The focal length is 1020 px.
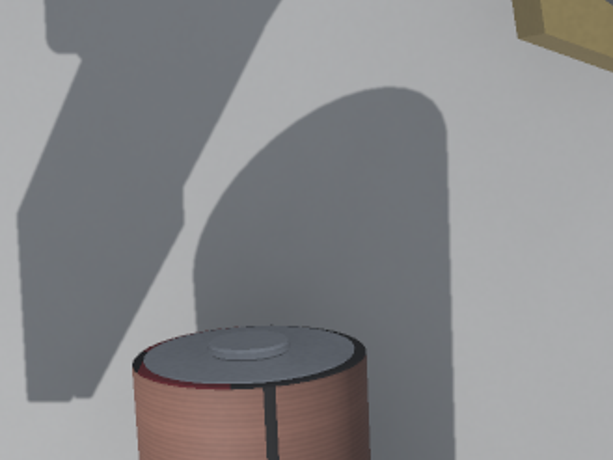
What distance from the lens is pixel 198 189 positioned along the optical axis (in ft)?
0.406

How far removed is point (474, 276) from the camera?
0.126 metres

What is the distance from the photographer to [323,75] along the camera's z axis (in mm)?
122

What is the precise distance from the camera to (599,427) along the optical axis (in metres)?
0.129
